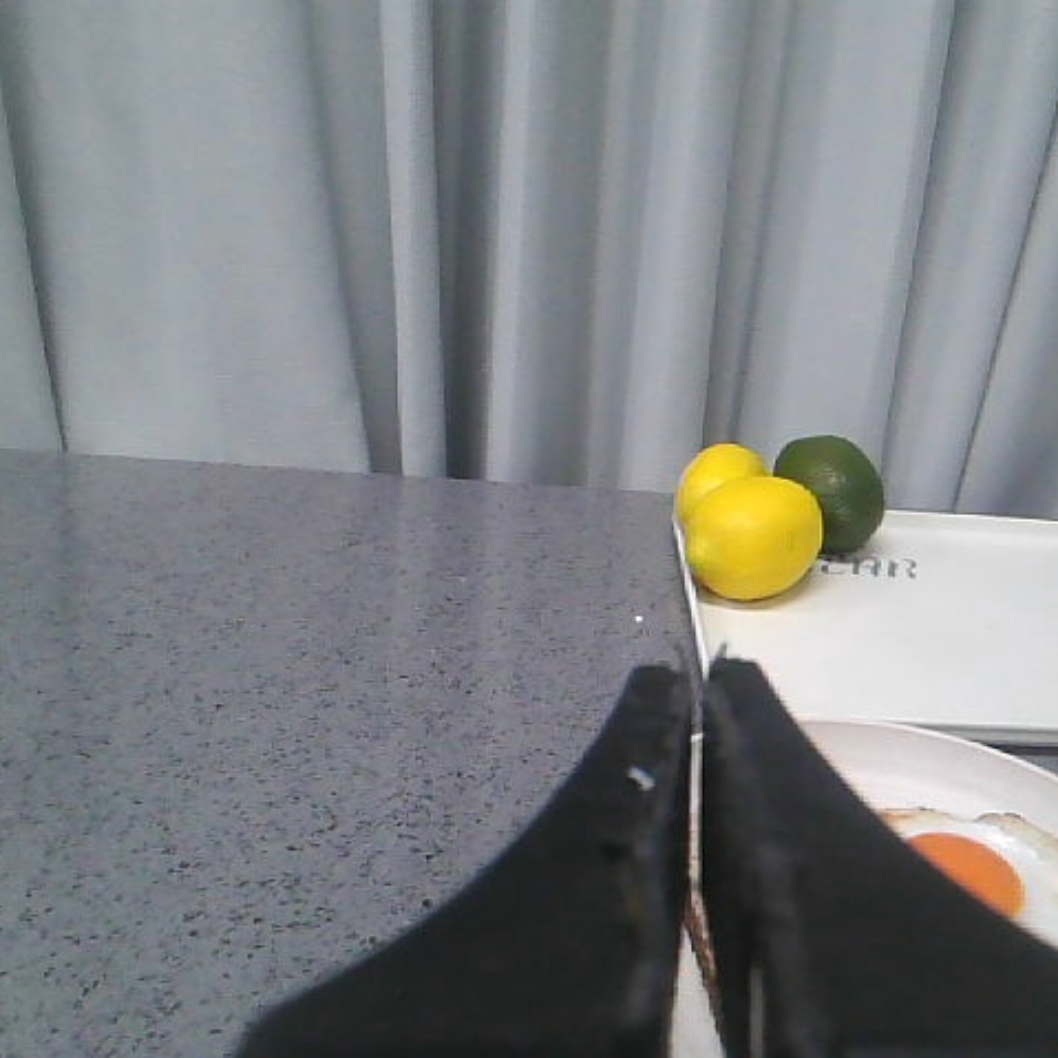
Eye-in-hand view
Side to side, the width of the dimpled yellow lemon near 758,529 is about 0.071 m.
